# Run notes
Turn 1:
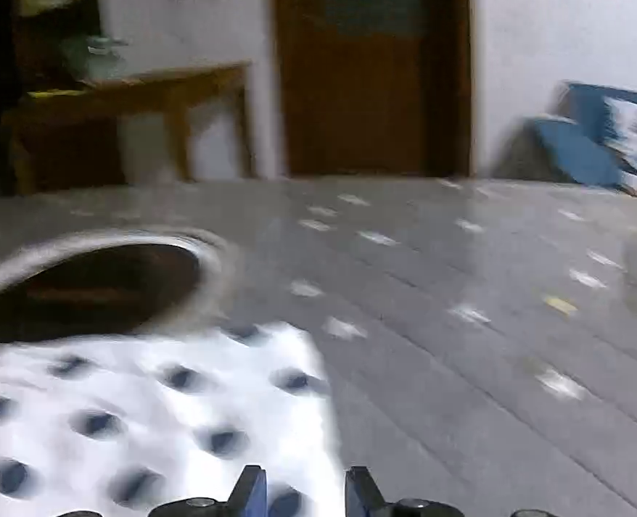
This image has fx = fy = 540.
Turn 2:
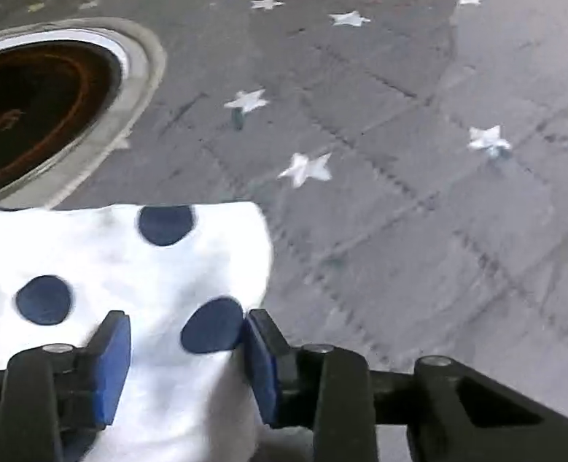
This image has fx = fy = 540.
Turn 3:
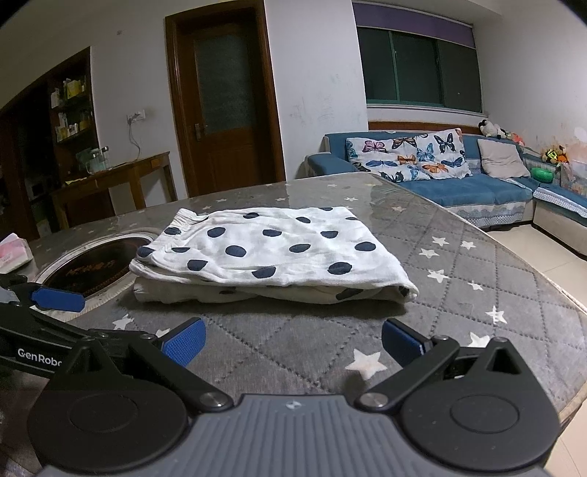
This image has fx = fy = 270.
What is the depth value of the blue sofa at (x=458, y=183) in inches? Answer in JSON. {"estimate_in": 69.7}
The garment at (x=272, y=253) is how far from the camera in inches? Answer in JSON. {"estimate_in": 10.1}
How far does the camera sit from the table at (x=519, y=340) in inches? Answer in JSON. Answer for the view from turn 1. {"estimate_in": 13.4}
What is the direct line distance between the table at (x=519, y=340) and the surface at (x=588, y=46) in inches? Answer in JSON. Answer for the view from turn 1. {"estimate_in": 82.3}
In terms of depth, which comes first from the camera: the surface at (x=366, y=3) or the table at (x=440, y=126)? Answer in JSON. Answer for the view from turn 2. {"estimate": "table at (x=440, y=126)"}
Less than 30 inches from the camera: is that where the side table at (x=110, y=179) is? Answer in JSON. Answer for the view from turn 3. {"estimate": false}
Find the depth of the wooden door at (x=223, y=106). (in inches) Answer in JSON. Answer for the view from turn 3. {"estimate_in": 84.0}
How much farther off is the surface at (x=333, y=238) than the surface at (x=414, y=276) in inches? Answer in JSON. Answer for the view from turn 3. {"estimate_in": 1.5}
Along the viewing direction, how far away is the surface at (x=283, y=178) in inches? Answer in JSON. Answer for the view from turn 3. {"estimate_in": 88.0}
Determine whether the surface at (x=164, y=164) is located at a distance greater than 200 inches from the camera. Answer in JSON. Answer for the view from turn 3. {"estimate": false}
